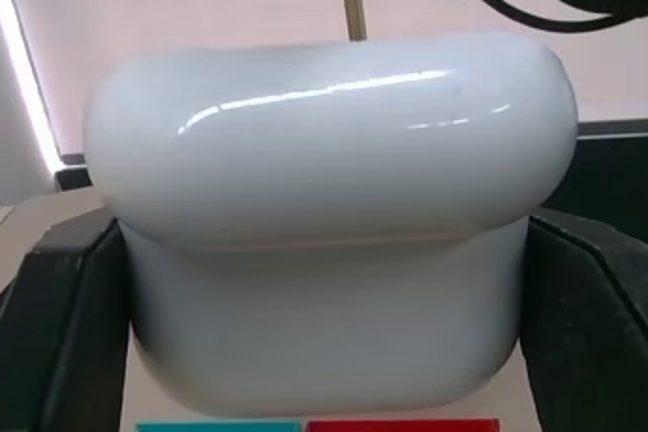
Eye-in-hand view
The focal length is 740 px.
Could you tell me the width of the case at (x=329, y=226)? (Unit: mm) 47mm.
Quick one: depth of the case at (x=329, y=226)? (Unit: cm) 7.9cm.
